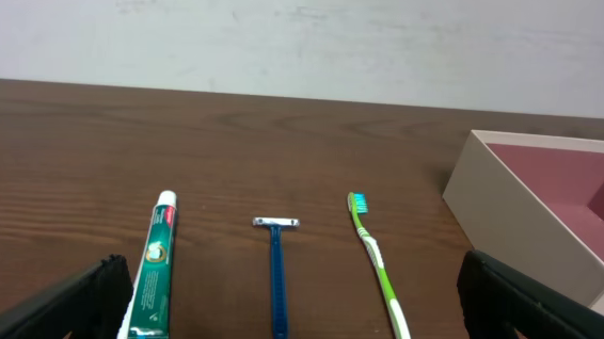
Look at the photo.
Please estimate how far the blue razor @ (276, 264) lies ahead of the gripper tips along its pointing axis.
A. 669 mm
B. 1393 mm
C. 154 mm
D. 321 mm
C
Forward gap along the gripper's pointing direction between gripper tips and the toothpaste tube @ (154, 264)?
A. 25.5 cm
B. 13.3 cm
B
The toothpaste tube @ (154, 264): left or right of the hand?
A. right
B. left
B
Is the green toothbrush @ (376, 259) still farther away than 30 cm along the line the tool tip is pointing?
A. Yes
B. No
B
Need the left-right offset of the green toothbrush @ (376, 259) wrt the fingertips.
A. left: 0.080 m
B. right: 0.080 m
B
